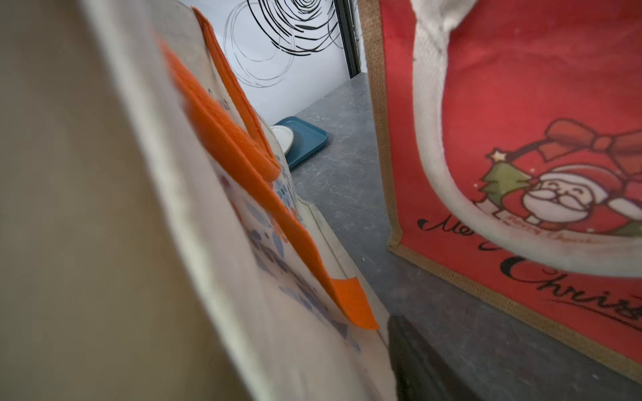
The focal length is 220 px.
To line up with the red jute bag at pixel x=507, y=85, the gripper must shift right.
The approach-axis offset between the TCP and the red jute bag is 8 cm.
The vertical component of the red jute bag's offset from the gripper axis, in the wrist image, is 9 cm up.
